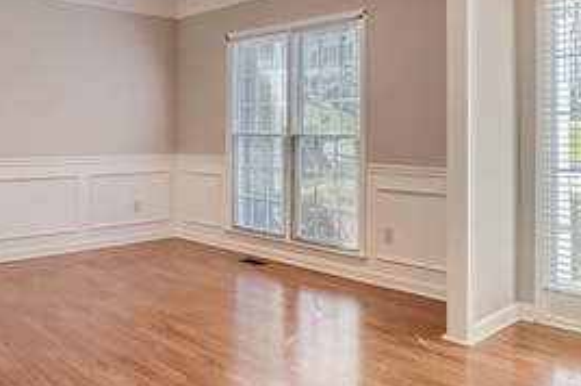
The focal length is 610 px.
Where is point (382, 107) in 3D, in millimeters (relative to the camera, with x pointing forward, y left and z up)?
(4485, -702, 655)

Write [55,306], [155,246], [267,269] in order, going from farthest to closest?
[155,246], [267,269], [55,306]

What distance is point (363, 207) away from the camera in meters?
4.67

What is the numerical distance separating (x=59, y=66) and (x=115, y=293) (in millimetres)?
2461

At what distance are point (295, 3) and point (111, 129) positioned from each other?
2.30 metres

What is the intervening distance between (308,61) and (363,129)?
0.89 m

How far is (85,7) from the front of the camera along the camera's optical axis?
5860 millimetres

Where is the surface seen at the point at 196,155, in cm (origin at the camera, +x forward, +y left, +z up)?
(639, 94, 42)

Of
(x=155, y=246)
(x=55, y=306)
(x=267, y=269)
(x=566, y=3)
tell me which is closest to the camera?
(x=566, y=3)

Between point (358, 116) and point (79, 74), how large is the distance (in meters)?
2.84

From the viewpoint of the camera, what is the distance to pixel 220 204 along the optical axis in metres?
6.13

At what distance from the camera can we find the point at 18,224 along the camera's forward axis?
5.65 m

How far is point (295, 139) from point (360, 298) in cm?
165

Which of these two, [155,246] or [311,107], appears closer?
[311,107]

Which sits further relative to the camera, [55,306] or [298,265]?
[298,265]

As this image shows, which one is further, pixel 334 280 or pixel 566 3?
pixel 334 280

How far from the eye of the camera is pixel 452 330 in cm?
331

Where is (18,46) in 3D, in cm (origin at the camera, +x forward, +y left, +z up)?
(551, 237, 132)

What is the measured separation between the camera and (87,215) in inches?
238

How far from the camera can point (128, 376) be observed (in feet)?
9.82

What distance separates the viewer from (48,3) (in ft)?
18.5

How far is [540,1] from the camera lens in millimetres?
3327

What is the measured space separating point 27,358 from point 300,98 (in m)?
2.91
